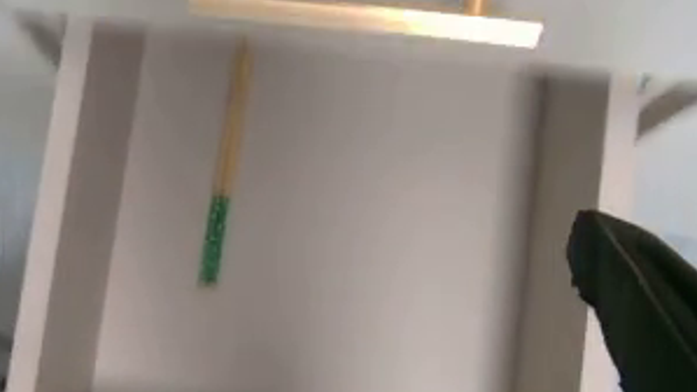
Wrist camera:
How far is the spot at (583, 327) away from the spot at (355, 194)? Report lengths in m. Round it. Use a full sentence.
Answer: The distance separating the spot at (583, 327) and the spot at (355, 194) is roughly 0.20 m.
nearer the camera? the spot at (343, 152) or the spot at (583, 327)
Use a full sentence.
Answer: Weighing the spot at (343, 152) against the spot at (583, 327) for camera distance, the nearer is the spot at (583, 327).
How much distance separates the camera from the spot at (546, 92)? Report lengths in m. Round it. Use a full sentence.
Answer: From where the picture was taken, the spot at (546, 92) is about 0.57 m away.
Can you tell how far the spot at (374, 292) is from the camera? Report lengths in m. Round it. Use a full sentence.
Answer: In camera coordinates, the spot at (374, 292) has a depth of 0.57 m.
